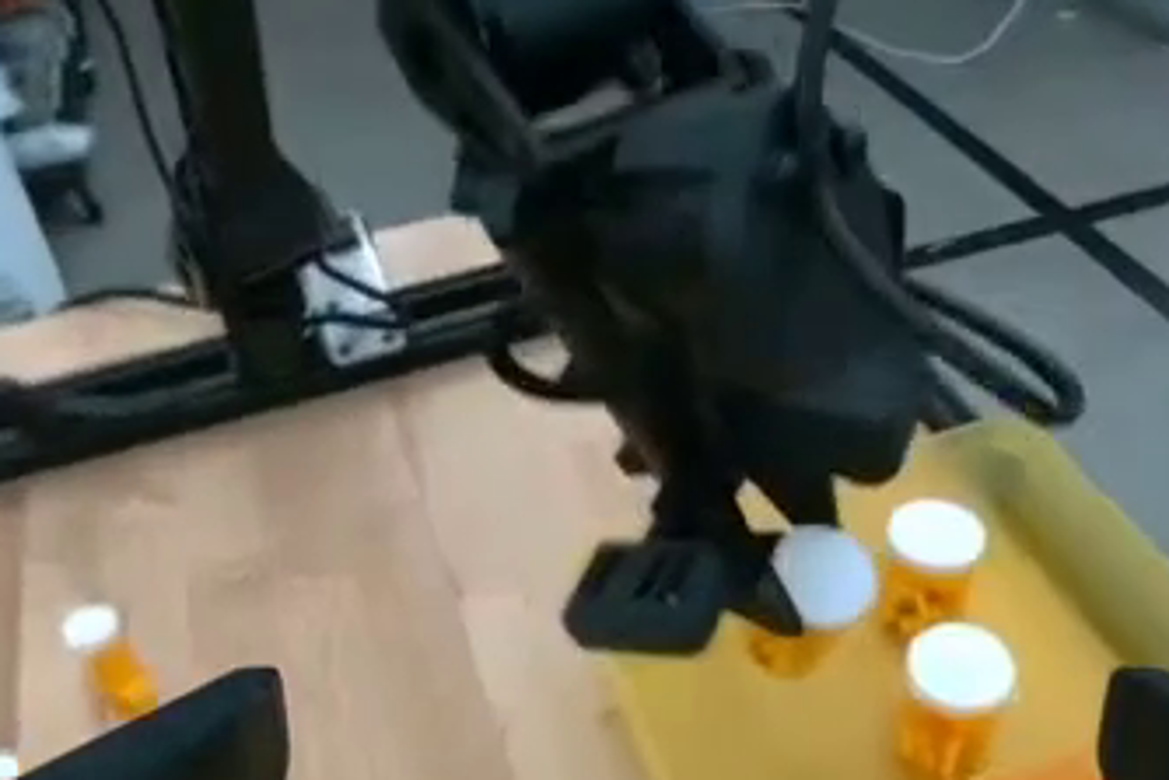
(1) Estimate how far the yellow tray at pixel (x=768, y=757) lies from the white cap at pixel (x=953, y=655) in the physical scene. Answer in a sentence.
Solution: Going straight from the white cap at pixel (x=953, y=655) to the yellow tray at pixel (x=768, y=757) covers 10.2 centimetres.
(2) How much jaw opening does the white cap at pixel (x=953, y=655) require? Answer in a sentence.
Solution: The true width of the white cap at pixel (x=953, y=655) is 4.3 centimetres.
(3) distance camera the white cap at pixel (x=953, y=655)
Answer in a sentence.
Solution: The depth of the white cap at pixel (x=953, y=655) is 48.0 centimetres.
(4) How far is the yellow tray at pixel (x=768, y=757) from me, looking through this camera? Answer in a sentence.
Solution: The yellow tray at pixel (x=768, y=757) has a depth from the camera of 53.1 centimetres.
